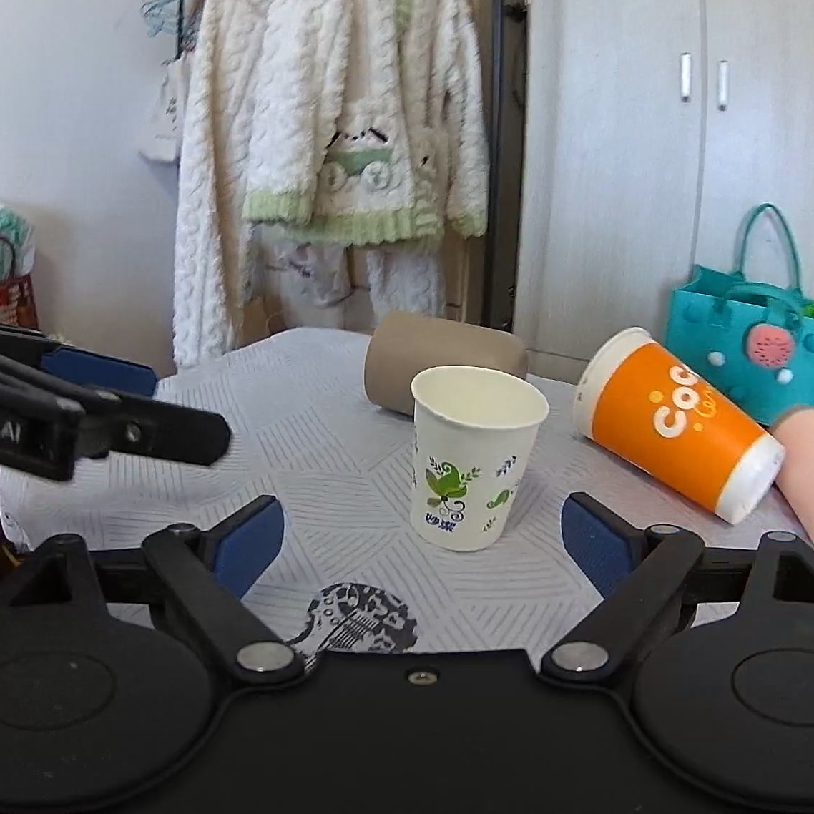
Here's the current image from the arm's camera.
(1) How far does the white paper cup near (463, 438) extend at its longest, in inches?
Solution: I'd put the white paper cup near (463, 438) at 4 inches.
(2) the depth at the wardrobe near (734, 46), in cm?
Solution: Roughly 72 centimetres.
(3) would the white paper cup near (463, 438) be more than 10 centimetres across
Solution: No
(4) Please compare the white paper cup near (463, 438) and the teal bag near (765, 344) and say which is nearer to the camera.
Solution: The white paper cup.
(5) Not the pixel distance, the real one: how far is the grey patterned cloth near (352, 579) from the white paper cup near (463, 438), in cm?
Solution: It comes to 9 centimetres.
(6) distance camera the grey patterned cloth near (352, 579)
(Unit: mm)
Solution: Roughly 246 millimetres.
